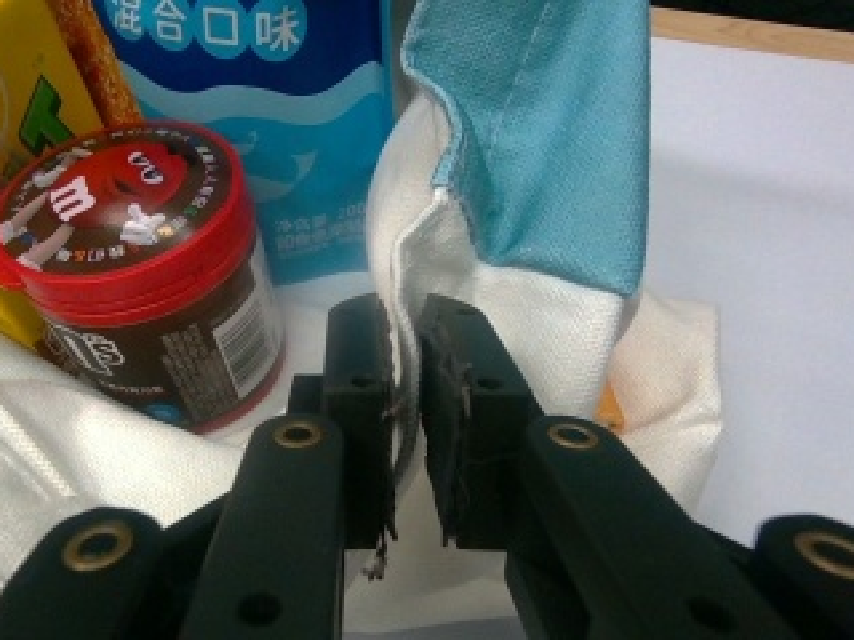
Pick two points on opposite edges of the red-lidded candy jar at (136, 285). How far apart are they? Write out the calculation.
Actual size: about 5.2 cm
Endpoints: (36, 309), (249, 258)
Size in pixels = sqrt((249 - 36)^2 + (309 - 258)^2) = 219 px
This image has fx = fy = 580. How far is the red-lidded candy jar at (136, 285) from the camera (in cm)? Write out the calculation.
Depth = focal length * actual size / size in pixels = 580 * 5.2 / 219 = 13.8 cm
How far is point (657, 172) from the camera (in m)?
0.251
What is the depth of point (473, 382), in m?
0.078
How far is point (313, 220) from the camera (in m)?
0.195
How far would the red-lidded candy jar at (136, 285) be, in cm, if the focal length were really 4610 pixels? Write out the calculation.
Depth = focal length * actual size / size in pixels = 4610 * 5.2 / 219 = 109.5 cm
